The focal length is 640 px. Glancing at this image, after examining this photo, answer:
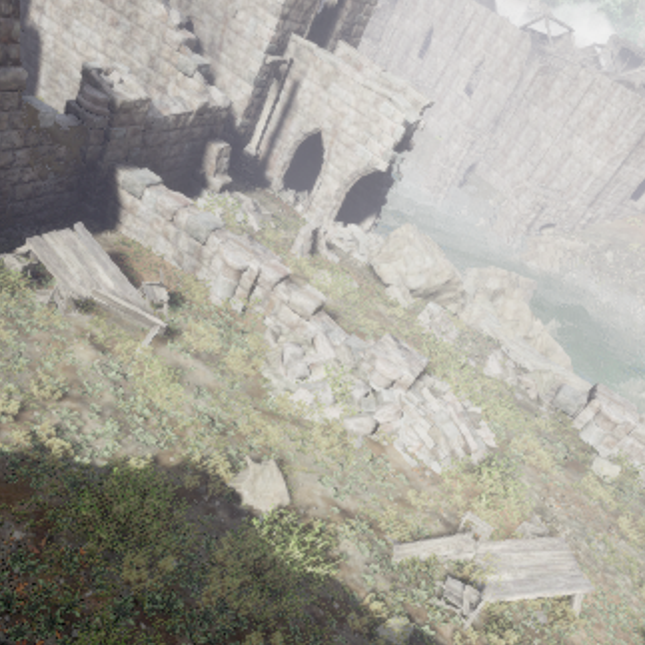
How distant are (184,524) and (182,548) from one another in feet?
1.40

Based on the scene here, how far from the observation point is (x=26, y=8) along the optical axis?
22981 millimetres

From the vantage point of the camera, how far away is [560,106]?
47.4 meters

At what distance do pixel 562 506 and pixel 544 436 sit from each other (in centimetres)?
278

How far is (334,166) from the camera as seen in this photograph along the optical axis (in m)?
25.3

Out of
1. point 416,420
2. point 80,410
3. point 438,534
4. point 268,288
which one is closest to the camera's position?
point 80,410

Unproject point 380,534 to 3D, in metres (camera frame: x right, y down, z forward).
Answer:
(1.04, 3.99, 11.76)

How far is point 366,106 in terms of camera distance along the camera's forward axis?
24076 mm

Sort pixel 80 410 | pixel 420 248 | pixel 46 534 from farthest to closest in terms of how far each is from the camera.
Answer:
pixel 420 248 → pixel 80 410 → pixel 46 534

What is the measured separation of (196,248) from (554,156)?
122 feet

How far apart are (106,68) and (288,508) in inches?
489

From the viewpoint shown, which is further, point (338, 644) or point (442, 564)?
point (442, 564)

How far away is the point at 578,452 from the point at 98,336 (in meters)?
12.2

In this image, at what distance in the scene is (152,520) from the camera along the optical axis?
9429 mm

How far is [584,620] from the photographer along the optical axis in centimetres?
1171

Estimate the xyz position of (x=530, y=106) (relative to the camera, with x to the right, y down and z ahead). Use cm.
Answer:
(1478, -1536, 4982)

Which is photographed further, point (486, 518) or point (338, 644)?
point (486, 518)

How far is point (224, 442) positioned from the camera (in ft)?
39.8

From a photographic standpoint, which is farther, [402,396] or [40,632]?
[402,396]

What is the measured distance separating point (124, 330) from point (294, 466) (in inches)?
196

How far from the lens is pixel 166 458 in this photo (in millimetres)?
11242

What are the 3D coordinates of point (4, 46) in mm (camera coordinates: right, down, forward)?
(-6471, -5518, 12931)

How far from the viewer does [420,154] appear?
54.5 meters
